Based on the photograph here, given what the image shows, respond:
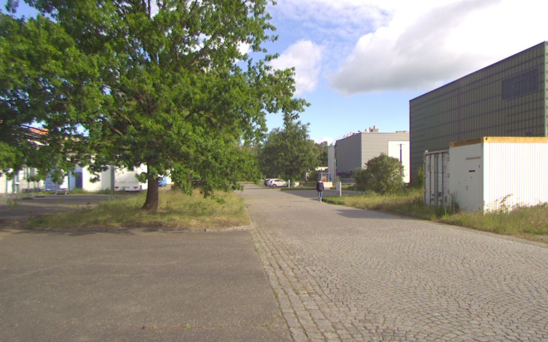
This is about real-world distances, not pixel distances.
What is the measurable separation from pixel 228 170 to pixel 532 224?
8.53m

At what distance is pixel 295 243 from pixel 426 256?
330 cm

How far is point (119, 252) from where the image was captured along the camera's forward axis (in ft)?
29.7

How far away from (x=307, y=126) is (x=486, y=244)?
62.1 metres

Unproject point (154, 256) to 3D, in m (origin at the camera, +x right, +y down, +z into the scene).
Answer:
(-2.31, 1.61, 8.59)

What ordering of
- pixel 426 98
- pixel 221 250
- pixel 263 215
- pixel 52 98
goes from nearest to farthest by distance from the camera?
1. pixel 221 250
2. pixel 52 98
3. pixel 263 215
4. pixel 426 98

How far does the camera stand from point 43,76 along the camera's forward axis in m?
10.7

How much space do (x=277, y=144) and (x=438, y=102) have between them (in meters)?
29.0

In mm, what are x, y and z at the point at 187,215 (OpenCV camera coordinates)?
(-2861, 1435, 14689)

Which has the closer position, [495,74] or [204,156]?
[204,156]

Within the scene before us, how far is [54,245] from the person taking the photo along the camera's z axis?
33.5 feet

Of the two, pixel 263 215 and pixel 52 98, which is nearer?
pixel 52 98

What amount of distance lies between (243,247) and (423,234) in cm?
485

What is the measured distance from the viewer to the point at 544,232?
38.3 feet

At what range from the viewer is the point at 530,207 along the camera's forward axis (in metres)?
13.8

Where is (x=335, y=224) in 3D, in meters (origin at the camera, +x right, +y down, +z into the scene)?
(2.02, 1.70, 14.52)

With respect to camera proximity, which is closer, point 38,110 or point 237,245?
point 237,245

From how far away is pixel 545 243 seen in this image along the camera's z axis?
983 centimetres

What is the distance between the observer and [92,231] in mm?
13053

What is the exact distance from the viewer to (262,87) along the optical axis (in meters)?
14.9

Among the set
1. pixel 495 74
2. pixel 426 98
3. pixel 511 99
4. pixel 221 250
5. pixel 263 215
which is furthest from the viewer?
pixel 426 98

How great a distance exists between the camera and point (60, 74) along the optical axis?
429 inches

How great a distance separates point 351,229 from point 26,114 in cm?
967
